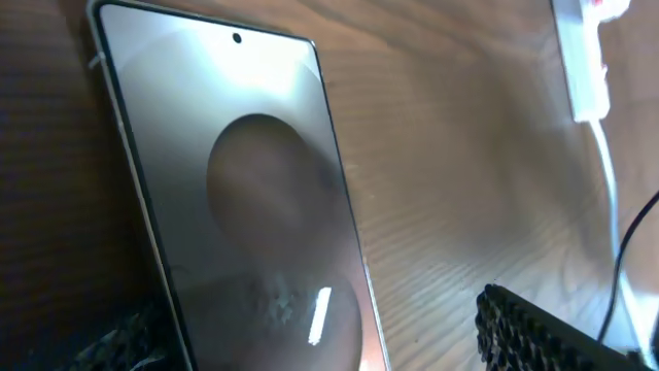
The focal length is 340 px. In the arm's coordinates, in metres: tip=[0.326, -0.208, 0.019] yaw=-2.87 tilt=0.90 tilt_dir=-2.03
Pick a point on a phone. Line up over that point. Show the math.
Phone: pixel (216, 87)
Going straight down, the gripper lands at: (286, 294)
Error right in the image ≈ -0.029 m
Error up in the image ≈ 0.064 m
Image right, in the arm's axes = (cos(yaw), sin(yaw)) = (cos(-2.87), sin(-2.87)) = (-0.963, -0.268)
Image up, in the arm's axes = (-sin(yaw), cos(yaw)) = (0.268, -0.963)
Move = error right × image right + error up × image up = -0.029 × (-0.963, -0.268) + 0.064 × (0.268, -0.963) = (0.045, -0.054) m
Target = tip + move = (0.326, -0.208) + (0.045, -0.054) = (0.371, -0.262) m
Distance to move = √(0.045² + (-0.054)²) = 0.070 m
Lined up before moving (within 0.02 m)? 0.070 ≥ 0.02, so no
